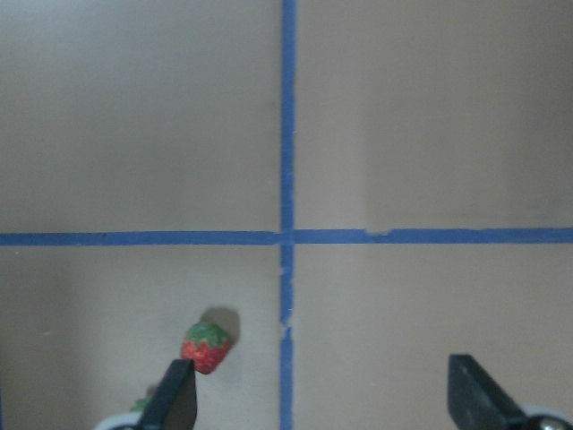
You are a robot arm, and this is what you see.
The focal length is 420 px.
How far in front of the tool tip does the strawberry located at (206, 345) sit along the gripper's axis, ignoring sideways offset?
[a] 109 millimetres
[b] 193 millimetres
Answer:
a
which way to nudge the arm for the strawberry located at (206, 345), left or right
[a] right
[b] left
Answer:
b
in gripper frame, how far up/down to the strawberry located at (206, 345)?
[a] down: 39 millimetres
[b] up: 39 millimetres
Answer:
a
